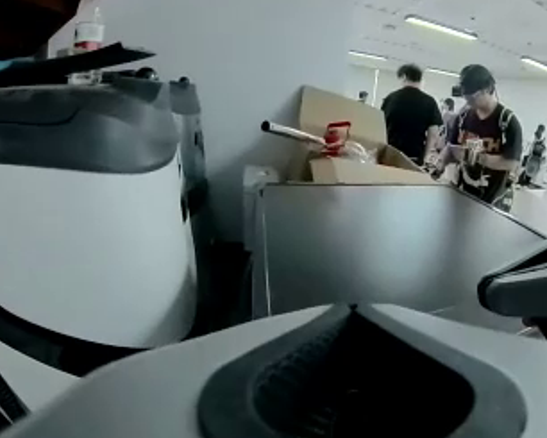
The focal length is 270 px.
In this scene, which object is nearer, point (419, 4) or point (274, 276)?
point (274, 276)

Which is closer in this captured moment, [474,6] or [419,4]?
[474,6]

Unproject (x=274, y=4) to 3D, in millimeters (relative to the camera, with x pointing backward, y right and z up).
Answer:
(-1223, -60, 1161)

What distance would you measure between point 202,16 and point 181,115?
696mm

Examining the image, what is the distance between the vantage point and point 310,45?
4.449 feet

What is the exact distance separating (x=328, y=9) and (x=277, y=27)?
1.060ft

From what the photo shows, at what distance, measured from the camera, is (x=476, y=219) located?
0.50 meters

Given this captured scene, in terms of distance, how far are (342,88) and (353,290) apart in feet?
4.94

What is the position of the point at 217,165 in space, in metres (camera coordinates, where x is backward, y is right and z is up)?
(-1.609, -0.338, 0.309)

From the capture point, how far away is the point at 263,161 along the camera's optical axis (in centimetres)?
163.5

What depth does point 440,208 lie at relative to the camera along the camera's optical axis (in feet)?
1.83

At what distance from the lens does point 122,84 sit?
384 millimetres

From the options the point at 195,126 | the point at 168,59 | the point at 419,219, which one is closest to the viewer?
the point at 419,219

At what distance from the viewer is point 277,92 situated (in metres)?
1.46

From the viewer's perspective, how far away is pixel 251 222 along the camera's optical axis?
4.171 ft

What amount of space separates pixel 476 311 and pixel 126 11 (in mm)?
1827

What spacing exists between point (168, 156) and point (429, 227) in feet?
1.62

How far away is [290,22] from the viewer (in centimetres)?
128.1

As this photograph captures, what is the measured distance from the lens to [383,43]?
381.1 centimetres

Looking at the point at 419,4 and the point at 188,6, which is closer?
the point at 188,6

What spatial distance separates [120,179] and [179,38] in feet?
4.39

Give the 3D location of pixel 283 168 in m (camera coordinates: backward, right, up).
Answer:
(-1.669, 0.055, 0.309)

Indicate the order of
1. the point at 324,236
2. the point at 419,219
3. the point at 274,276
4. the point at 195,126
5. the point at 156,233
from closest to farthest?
the point at 274,276
the point at 156,233
the point at 324,236
the point at 419,219
the point at 195,126
